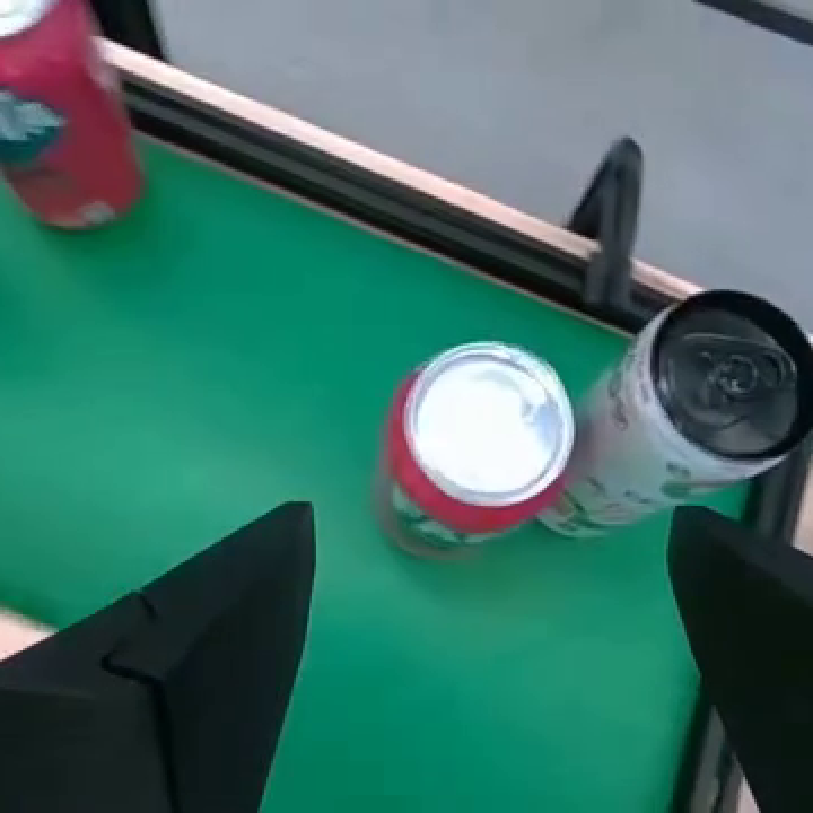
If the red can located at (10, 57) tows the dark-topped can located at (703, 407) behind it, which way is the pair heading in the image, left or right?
left

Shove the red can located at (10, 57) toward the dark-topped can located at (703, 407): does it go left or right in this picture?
right

